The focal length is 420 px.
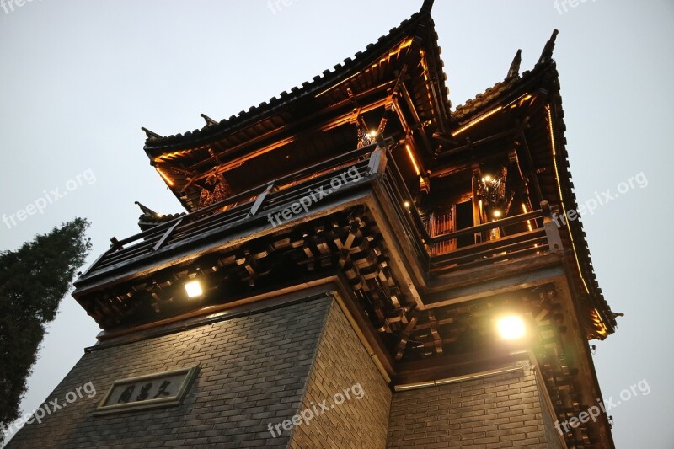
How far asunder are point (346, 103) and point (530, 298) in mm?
5773

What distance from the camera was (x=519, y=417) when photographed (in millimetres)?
5605

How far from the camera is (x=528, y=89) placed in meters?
8.88

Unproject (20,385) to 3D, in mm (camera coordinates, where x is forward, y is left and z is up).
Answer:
(16625, 12554, -6386)

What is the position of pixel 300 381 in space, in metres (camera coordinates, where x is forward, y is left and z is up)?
(4.96, 0.43, -1.86)

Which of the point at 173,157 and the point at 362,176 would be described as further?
the point at 173,157

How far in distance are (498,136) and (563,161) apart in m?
1.49

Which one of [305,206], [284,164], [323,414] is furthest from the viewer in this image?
[284,164]

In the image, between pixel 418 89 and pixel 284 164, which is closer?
pixel 418 89

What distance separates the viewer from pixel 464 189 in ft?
32.2

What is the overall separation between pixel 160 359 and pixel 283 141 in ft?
19.0

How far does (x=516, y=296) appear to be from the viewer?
6.05 meters

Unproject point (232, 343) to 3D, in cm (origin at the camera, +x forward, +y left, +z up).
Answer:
(614, 153, -174)

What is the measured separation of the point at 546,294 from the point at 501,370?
1329 mm

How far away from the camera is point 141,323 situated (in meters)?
7.71

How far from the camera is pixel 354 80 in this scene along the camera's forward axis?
917 centimetres

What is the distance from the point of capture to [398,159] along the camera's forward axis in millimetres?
9734

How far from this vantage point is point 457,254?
700 cm

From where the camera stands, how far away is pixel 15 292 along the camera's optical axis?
17797 millimetres

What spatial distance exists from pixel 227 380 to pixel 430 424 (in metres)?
3.01

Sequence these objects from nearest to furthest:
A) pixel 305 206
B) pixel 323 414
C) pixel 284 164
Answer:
pixel 323 414 → pixel 305 206 → pixel 284 164

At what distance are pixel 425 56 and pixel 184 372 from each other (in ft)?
24.2
